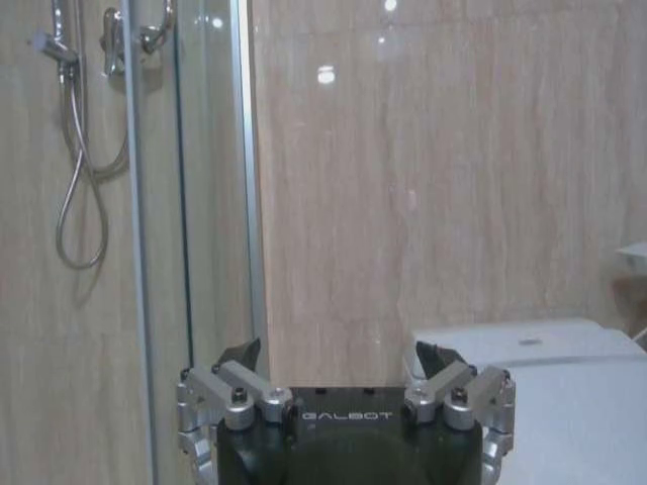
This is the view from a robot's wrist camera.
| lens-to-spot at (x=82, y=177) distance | 0.848 m |
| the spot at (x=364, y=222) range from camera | 0.799 m |
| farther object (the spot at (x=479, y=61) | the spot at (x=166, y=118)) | the spot at (x=479, y=61) |
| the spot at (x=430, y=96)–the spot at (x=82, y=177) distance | 0.910 m |
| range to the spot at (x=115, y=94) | 0.858 m |
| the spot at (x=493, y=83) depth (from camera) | 0.824 m |
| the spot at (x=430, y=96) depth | 0.822 m |
